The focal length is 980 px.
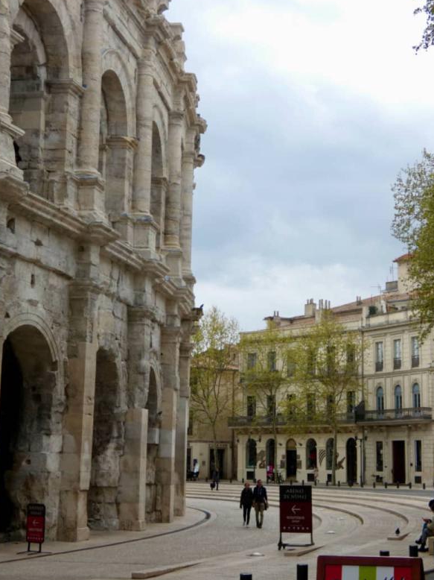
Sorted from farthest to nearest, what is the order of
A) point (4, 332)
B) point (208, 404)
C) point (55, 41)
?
point (208, 404)
point (55, 41)
point (4, 332)

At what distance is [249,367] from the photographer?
72.8 m

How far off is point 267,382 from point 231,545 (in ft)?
154

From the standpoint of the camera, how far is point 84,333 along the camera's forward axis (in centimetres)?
2216

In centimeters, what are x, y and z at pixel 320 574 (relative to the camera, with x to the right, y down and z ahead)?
(89, 244, 851)

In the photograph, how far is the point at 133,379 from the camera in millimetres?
26111

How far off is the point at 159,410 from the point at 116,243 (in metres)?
7.23

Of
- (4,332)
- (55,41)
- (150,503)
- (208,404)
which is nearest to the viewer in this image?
(4,332)

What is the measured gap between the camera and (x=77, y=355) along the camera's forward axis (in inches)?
871

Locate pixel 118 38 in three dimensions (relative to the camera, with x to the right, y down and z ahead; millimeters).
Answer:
(-2641, -6752, 26384)

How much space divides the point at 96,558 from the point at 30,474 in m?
3.20

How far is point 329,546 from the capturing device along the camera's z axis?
21.3 metres

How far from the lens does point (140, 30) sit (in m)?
27.9

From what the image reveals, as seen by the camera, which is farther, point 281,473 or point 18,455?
point 281,473

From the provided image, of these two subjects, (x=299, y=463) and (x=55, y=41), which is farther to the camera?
(x=299, y=463)

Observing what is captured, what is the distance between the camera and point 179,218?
108 feet

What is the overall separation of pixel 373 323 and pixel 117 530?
47287 mm

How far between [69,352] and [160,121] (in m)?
11.1

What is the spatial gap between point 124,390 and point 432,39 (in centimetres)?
1292

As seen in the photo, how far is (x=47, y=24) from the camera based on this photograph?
22.8 meters

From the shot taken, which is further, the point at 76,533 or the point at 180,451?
the point at 180,451

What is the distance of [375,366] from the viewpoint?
7008cm

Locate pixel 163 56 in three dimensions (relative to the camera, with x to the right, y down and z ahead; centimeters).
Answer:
(-166, -722, 3038)
